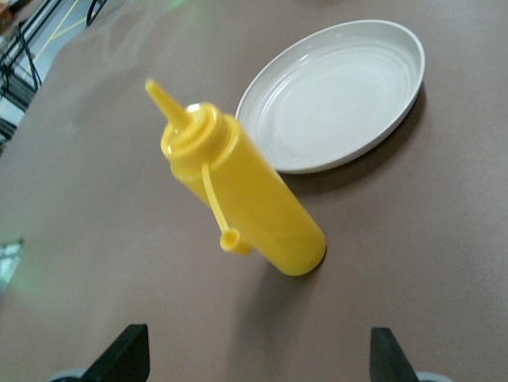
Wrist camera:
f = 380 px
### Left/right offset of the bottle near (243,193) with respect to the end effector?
Left: 14 mm

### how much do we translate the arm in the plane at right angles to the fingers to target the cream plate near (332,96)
Right: 60 mm and up: 136 mm

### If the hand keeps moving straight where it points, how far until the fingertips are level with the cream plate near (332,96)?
~244 mm

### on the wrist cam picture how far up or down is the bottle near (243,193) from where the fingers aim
Up: 55 mm

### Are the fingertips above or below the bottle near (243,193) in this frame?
Below

